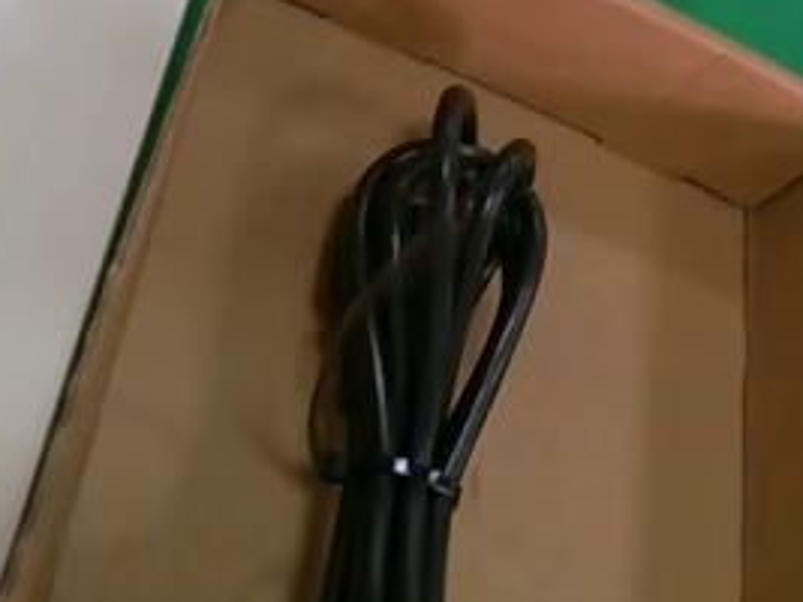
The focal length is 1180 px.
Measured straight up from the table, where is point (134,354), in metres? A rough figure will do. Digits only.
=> 0.00
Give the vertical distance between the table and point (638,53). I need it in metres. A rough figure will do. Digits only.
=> 0.03
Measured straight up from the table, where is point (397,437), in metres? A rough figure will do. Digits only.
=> 0.04
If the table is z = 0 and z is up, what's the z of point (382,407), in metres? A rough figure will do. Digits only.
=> 0.04
